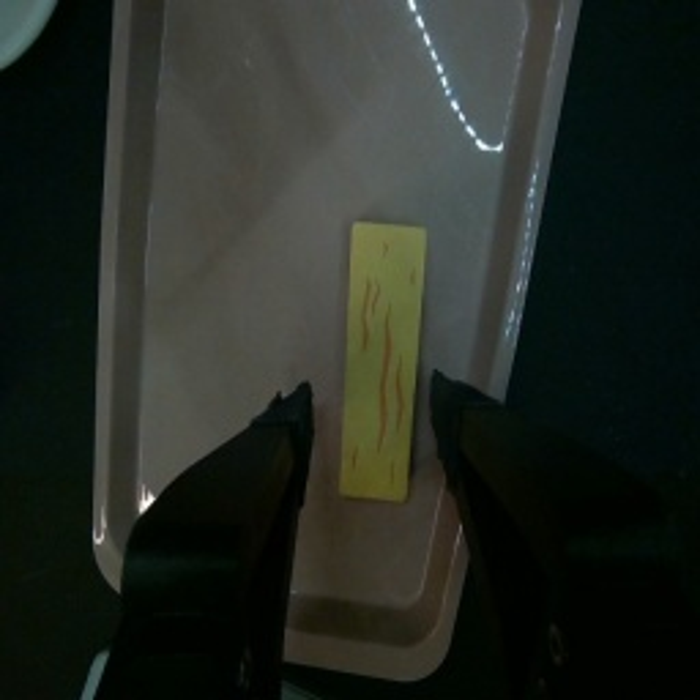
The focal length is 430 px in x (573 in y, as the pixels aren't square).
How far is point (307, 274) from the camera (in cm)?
15.6
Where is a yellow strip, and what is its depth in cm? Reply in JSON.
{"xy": [384, 324], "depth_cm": 15.0}
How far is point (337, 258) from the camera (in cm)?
15.5
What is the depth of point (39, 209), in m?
0.164
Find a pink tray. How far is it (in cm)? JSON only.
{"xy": [192, 302], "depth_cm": 16.1}
